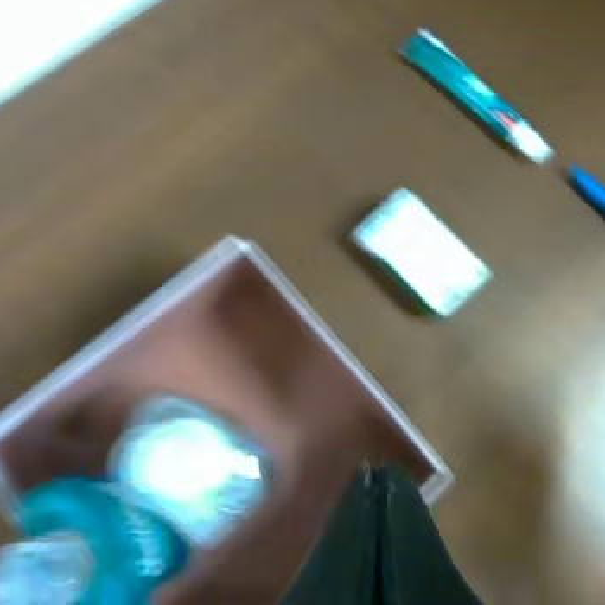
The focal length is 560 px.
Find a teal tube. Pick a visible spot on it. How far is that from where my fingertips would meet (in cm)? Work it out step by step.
Where the fingertips would meet: at (380, 493), depth ≈ 9.5 cm
Teal tube: at (424, 50), depth ≈ 48.2 cm
Ahead = object depth - fingertip depth = 48.2 - 9.5 = 38.7 cm
Right of the fingertips ≈ 3.4 cm
Down from the fingertips ≈ -24.4 cm
Distance = √(ahead² + right² + down²) = √(38.7² + 3.4² + (-24.4)²) = 45.9 cm
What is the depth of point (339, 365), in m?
0.356
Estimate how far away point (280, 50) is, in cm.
48.3
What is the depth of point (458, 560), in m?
0.400
